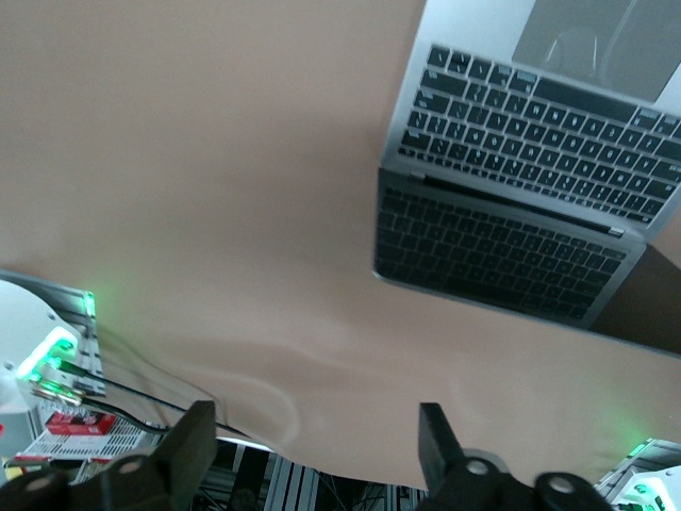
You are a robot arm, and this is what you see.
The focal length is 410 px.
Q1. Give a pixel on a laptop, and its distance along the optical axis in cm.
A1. (533, 138), 38.8 centimetres

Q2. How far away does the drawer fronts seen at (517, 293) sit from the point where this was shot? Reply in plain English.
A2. I don't see any drawer fronts in this image.

